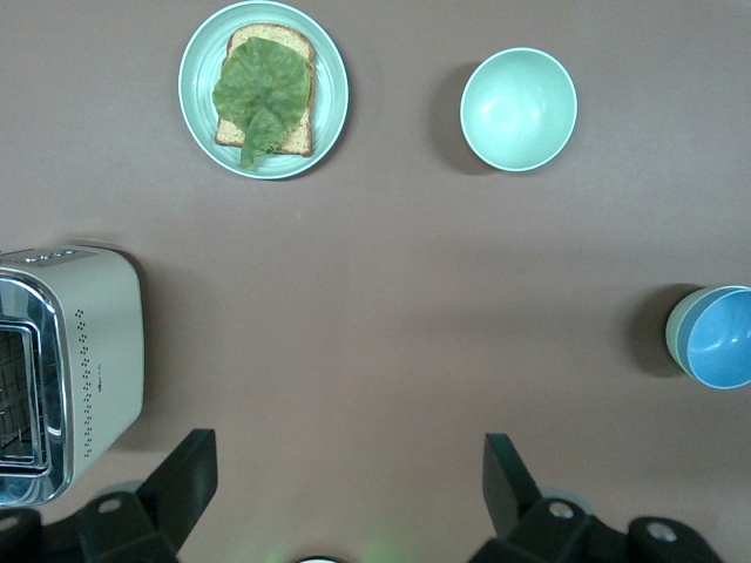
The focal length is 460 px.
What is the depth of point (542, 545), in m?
0.091
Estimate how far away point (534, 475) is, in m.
0.677
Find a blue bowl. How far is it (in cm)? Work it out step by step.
Pixel: (718, 338)
Opposite edges: (707, 289), (707, 385)
Apparent size = 385 − 289 = 96 px
Real size ≈ 12.5 cm
Depth = focal length × real size / apparent size = 460 × 12.5 / 96 = 59.9 cm
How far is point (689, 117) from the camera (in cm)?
57.8
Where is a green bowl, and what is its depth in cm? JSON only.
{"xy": [678, 329], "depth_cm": 58.5}
